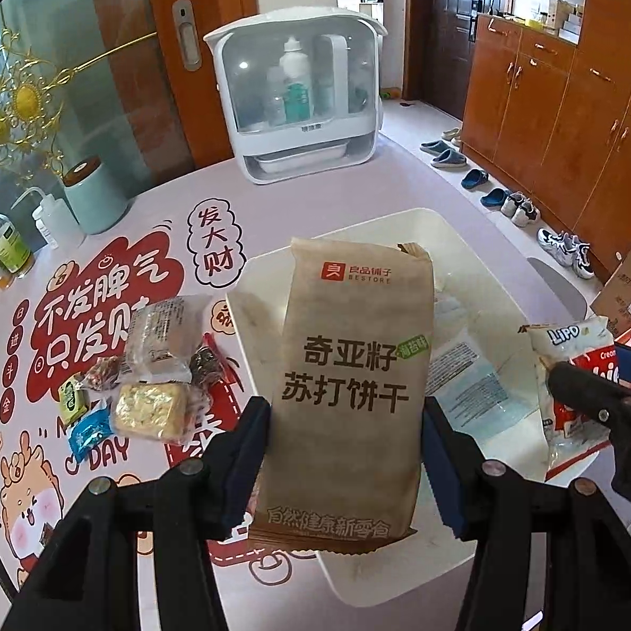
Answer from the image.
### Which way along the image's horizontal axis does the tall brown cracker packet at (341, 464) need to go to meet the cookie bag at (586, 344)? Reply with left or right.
right

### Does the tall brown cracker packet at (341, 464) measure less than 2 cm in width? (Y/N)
N.

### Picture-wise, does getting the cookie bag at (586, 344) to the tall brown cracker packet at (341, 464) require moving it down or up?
down

